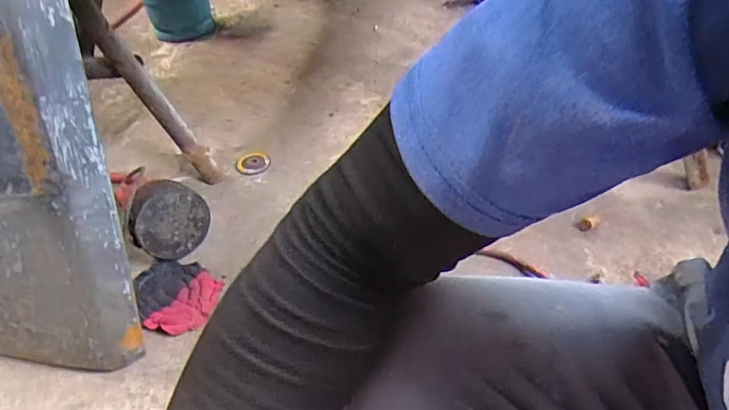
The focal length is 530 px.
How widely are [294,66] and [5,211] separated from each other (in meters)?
0.782

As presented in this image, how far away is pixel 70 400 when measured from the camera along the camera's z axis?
29.17 inches

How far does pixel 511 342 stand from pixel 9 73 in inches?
21.36

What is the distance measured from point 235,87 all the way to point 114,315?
65.8 centimetres

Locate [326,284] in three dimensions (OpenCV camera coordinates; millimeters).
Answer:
(-18, 37, 243)

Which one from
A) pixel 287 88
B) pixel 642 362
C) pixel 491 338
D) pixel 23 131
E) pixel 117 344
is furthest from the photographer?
pixel 287 88

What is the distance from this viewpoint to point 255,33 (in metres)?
1.324

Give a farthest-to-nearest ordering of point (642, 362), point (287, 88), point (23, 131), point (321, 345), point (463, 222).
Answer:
1. point (287, 88)
2. point (23, 131)
3. point (642, 362)
4. point (321, 345)
5. point (463, 222)

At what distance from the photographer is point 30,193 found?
604 mm

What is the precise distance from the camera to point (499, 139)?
0.631 ft

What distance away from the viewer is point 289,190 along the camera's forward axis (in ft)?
3.378

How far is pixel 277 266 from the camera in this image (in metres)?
0.248

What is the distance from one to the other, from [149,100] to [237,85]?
13.00 inches

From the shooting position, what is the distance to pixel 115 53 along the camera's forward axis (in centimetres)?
84.4

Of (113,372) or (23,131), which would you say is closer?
(23,131)

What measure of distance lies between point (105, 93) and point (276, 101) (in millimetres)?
398

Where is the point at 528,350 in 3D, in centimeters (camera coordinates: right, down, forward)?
(9.2, 8.2, 29.6)

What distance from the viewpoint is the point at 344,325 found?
0.808ft

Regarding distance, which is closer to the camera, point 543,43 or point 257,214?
point 543,43

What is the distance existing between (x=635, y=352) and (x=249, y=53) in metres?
1.174

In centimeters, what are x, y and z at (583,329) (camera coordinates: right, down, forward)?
(13.4, 7.6, 32.2)

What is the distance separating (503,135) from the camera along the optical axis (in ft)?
0.626

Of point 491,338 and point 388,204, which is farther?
point 491,338
